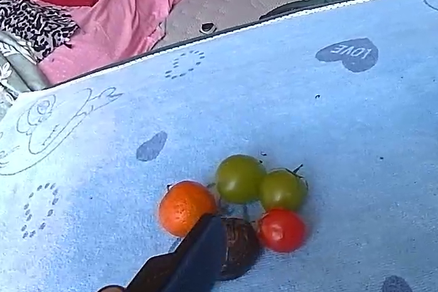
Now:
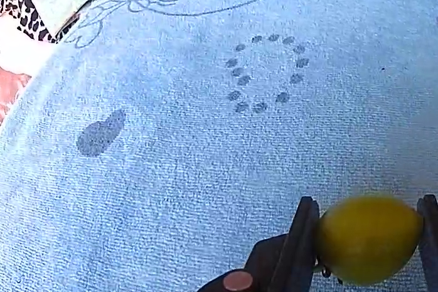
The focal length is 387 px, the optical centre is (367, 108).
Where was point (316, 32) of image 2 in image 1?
[64, 178]
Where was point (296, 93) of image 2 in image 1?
[48, 222]
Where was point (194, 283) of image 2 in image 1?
out of view
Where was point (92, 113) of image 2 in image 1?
out of view
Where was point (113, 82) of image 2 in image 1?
out of view
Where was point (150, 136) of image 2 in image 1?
out of view
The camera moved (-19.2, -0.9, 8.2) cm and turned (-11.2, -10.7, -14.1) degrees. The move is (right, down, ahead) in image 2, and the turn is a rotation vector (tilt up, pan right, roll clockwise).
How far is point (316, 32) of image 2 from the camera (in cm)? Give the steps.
In image 1: (64, 178)
Lens distortion: too large to triangulate
Depth by eye ≈ 24.1 cm
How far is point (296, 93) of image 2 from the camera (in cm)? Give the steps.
In image 1: (48, 222)
Lens distortion: too large to triangulate
Depth by eye ≈ 20.5 cm
